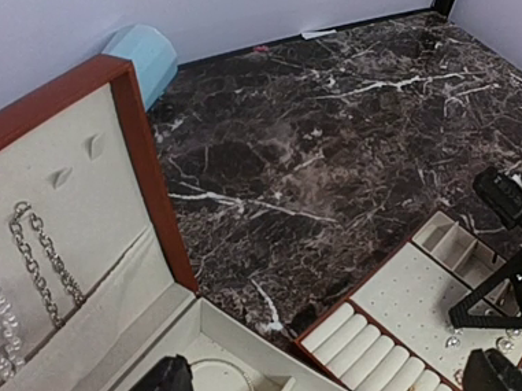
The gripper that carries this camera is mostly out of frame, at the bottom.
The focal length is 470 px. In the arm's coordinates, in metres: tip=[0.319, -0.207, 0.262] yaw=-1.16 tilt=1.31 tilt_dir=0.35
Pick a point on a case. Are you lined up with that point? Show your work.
Case: pixel (71, 148)
Going straight down, the gripper lands: below the picture
Error right in the picture ~ -0.112 m
Error up in the picture ~ 0.116 m
Picture right, in the arm's axes = (cos(yaw), sin(yaw)) = (cos(-1.16), sin(-1.16)) = (0.399, -0.917)
Picture up, in the arm's axes = (-sin(yaw), cos(yaw)) = (0.917, 0.399)
Move = error right * picture right + error up * picture up = -0.112 * (0.399, -0.917) + 0.116 * (0.917, 0.399) = (0.062, 0.149) m
New position = tip + move = (0.319, -0.207) + (0.062, 0.149) = (0.381, -0.058) m
Length of the move = sqrt(0.062**2 + 0.149**2) = 0.161 m
Lined up (within 0.02 m)? 0.161 >= 0.02, so no
